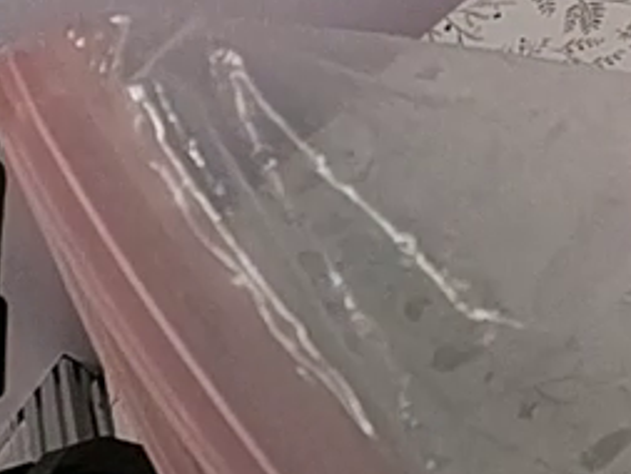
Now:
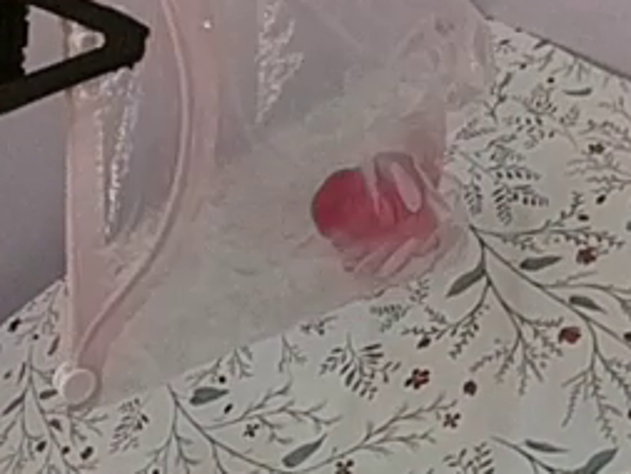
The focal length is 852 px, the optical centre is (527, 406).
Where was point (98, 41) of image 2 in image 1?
moved
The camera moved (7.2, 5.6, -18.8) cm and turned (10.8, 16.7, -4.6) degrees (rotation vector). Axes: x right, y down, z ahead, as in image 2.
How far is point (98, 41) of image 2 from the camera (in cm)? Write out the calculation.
Match in image 1: it moved, so can't triangulate
Depth ~ 29.0 cm
